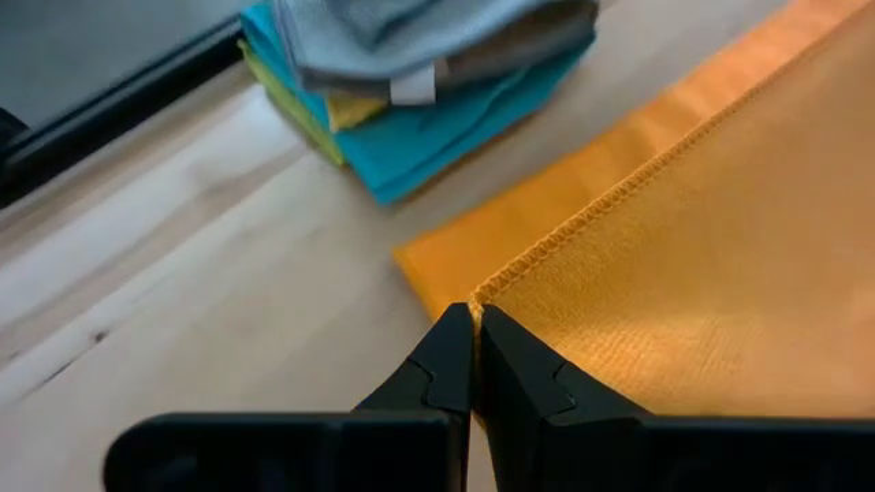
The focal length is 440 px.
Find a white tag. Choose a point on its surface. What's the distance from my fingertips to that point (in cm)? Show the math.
Where the fingertips would meet: at (481, 327), depth ≈ 11.0 cm
White tag: at (412, 88), depth ≈ 19.8 cm
Forward = object depth − fingertip depth = 19.8 − 11.0 = 8.8 cm
Right of the fingertips ≈ -2.3 cm
Down from the fingertips ≈ -9.1 cm
Distance = √(forward² + right² + down²) = √(8.8² + (-2.3)² + (-9.1)²) = 12.9 cm
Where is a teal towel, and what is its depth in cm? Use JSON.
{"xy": [405, 144], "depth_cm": 22.0}
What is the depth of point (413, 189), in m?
0.24
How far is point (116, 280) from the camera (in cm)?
22.5
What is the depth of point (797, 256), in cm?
19.5
